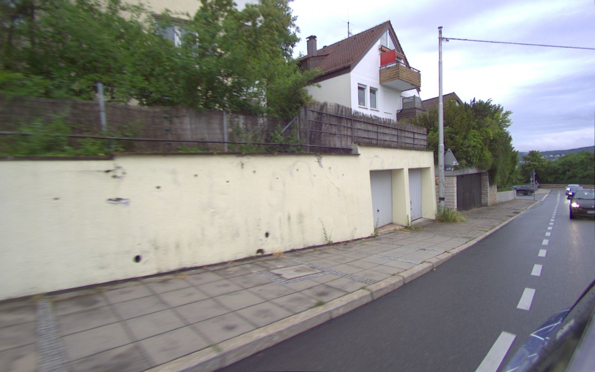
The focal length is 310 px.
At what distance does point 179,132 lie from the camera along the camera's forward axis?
17.8 ft

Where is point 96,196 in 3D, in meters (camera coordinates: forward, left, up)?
(4.14, 2.65, -0.19)

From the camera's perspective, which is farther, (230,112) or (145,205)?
(230,112)

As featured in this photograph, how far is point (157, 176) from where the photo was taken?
184 inches

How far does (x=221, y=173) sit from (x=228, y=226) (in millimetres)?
914

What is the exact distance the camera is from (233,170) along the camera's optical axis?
18.3ft

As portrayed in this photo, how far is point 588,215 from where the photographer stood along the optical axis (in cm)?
1486

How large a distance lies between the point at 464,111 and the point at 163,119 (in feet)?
59.5

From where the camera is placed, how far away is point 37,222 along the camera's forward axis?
3.70m

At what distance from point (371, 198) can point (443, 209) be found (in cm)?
540

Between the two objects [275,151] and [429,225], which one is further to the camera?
[429,225]

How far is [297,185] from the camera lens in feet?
22.2

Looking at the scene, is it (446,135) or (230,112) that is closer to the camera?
(230,112)

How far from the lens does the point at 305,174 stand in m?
6.95

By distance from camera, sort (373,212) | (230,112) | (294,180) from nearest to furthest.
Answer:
(230,112)
(294,180)
(373,212)

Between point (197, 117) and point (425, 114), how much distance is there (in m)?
15.7

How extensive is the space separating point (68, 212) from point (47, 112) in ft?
4.57

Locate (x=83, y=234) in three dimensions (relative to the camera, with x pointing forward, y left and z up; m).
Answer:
(4.00, 2.72, -0.65)

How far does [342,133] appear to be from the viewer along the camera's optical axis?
8.47m

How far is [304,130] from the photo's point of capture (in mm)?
7492

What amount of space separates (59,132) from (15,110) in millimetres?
707

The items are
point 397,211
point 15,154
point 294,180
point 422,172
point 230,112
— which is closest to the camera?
point 15,154

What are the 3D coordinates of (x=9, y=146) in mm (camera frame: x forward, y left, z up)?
(3900, 3597, 440)
